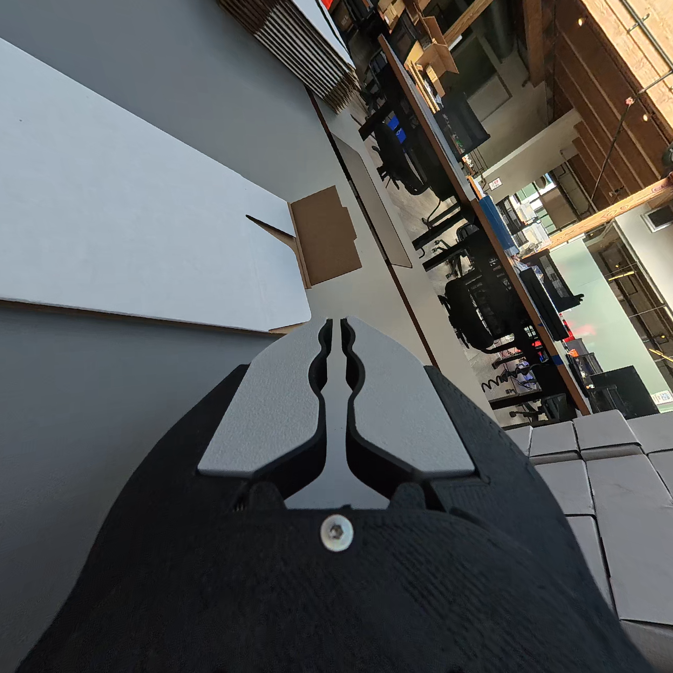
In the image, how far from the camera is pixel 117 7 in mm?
222

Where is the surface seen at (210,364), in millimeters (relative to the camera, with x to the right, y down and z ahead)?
(-73, 16, 162)

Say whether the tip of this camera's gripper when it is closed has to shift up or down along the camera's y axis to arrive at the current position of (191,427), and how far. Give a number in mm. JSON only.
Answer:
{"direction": "down", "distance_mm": 31}

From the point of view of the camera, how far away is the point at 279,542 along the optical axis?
49mm

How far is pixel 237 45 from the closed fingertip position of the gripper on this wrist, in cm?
42.5

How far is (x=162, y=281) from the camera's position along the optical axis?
16.0cm

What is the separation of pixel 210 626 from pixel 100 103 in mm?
265

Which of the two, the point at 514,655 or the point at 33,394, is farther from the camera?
the point at 33,394

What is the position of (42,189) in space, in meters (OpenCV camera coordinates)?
(-0.141, -0.071, 0.135)

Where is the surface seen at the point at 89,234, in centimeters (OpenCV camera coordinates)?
(-12.4, -5.2, 14.2)

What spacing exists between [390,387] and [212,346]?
12.2 cm

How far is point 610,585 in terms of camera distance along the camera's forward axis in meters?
0.185

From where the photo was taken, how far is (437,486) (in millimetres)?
61

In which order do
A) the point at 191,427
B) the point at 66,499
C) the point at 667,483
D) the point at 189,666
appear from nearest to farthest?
the point at 189,666, the point at 191,427, the point at 66,499, the point at 667,483

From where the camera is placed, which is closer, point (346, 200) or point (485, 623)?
point (485, 623)

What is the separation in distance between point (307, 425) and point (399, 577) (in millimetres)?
37

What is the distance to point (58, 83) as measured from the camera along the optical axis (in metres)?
0.162

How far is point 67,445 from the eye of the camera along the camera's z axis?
0.108 meters

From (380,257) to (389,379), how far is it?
356mm

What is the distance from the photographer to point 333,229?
267 millimetres

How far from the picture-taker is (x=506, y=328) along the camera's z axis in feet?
6.761

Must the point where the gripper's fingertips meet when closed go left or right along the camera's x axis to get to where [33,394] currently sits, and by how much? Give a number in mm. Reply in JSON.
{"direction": "left", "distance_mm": 115}

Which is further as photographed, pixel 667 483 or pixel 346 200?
pixel 346 200

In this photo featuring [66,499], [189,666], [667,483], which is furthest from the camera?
[667,483]

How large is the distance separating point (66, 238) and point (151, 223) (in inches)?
1.79

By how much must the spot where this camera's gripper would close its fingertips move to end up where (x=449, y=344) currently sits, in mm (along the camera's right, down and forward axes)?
(199, 22, 352)

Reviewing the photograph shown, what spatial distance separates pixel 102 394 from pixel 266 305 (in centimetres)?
11.3
